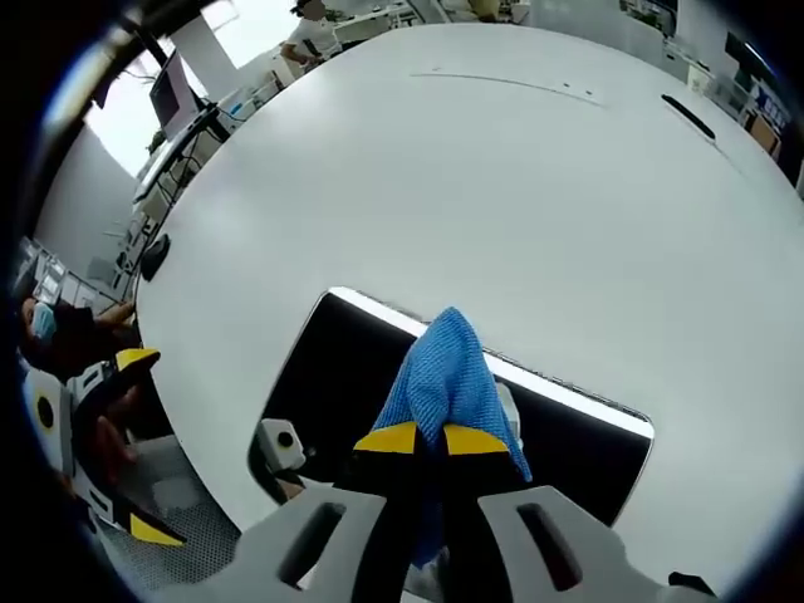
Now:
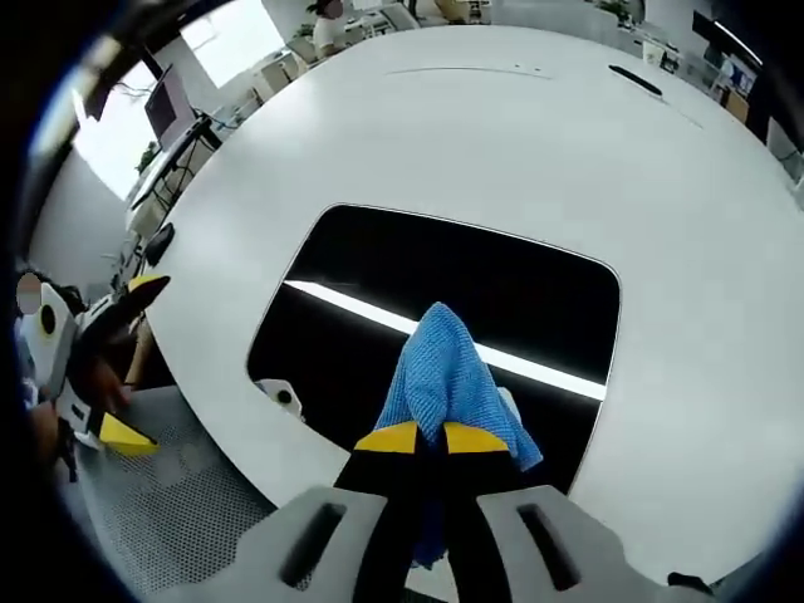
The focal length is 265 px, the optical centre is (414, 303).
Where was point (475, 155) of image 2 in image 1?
[525, 231]
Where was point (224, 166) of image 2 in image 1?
[224, 171]
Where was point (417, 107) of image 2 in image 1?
[450, 133]
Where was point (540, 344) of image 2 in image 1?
hidden
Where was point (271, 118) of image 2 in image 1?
[279, 118]
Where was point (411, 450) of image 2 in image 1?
on the gripper
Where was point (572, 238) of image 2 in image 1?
[620, 379]
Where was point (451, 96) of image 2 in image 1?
[493, 120]
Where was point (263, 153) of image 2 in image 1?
[263, 168]
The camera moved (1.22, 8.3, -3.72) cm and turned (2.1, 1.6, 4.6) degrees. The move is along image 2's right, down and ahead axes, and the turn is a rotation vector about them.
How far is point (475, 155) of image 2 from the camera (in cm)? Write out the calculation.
Match in image 1: (525, 231)
Lens distortion: too large to triangulate
Estimated depth ≈ 20.3 cm
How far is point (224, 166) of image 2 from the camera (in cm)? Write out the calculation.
Match in image 1: (224, 171)
Lens distortion: too large to triangulate
Estimated depth ≈ 38.4 cm
